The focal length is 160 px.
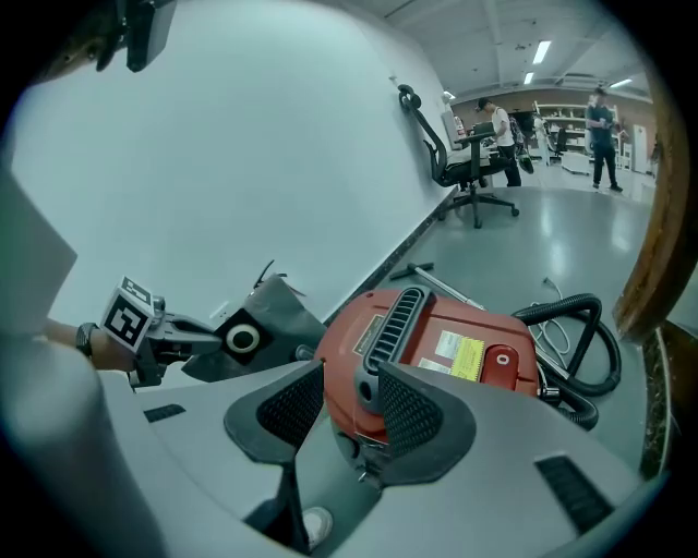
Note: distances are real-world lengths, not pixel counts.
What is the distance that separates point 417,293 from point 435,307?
0.137ft

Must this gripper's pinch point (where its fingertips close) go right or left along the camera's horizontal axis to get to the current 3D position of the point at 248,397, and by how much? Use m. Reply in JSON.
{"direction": "left", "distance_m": 0.038}

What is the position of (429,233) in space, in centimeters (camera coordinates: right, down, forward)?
(62.8, -38.1, 123.1)

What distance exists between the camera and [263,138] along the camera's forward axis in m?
0.46

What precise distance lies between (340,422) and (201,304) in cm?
58.0

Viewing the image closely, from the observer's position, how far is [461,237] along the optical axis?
3.353 feet

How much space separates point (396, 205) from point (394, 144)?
0.44 metres

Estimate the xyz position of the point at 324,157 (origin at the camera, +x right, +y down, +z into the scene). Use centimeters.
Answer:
(-12.1, -55.7, 63.5)

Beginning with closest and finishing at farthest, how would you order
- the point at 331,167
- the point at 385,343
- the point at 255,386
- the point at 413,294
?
the point at 255,386, the point at 385,343, the point at 413,294, the point at 331,167

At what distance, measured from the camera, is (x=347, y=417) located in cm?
13.7

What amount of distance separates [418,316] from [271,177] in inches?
26.32

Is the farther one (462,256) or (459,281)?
(462,256)

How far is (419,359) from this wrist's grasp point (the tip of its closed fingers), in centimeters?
9.7

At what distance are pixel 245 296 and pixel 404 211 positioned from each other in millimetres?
1064

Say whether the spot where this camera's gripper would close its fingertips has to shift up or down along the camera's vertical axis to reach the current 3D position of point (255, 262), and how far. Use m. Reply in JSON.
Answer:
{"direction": "up", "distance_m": 0.121}

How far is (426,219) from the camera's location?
1278 mm

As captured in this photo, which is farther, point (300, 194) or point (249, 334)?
point (300, 194)

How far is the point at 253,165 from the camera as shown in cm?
46.8

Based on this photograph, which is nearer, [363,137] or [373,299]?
[373,299]

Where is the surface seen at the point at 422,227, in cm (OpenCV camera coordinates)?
(58.0, -43.8, 124.4)

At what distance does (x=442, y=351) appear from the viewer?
152 mm

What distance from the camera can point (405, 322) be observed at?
0.486 feet

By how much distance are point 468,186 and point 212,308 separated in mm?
1823

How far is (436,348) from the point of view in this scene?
0.16 metres

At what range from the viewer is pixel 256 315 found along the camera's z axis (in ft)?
0.90

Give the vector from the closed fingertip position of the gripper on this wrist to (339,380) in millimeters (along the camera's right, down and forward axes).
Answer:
(-6, 60, 62)

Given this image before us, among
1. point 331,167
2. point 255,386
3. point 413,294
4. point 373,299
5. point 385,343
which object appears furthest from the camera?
point 331,167
